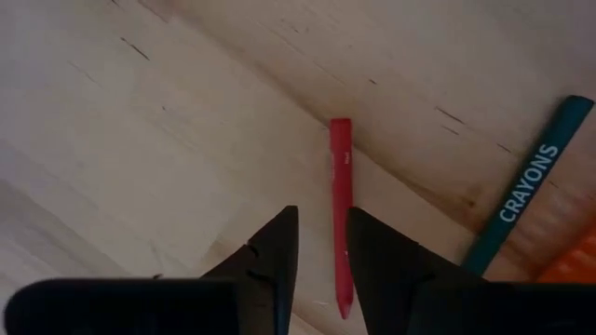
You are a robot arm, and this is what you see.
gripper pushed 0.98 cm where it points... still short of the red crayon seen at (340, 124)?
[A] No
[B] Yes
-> B
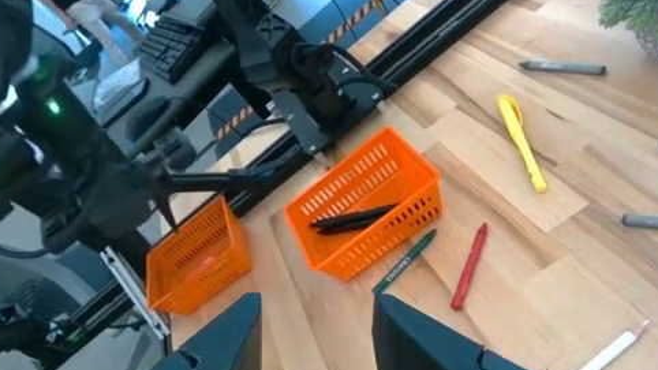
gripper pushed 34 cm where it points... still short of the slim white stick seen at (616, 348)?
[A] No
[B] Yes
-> A
